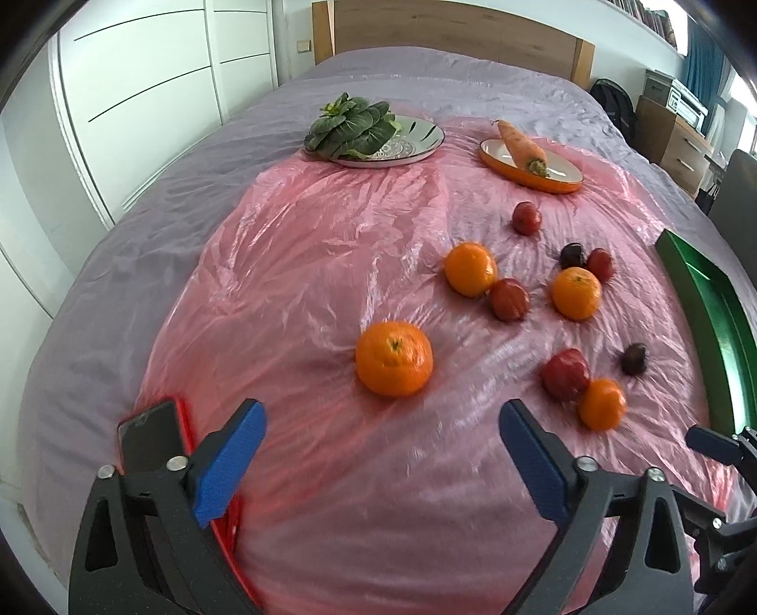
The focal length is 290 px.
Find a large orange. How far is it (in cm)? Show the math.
Pixel: (392, 353)
Edge pixels: (356, 359), (432, 359)
Apparent size = 432 − 356 = 76 px
True size ≈ 4.3 cm
Distance from the camera = focal length × true size ÷ apparent size = 290 × 4.3 ÷ 76 = 16.4 cm
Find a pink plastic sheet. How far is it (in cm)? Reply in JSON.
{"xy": [382, 507], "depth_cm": 12.8}
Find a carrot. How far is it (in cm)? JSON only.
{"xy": [529, 156], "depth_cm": 31.2}
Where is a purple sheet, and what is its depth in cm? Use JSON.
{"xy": [537, 103], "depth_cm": 72.2}
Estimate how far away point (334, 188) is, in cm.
27.5
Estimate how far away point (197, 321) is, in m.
0.19
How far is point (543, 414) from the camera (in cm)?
15.3
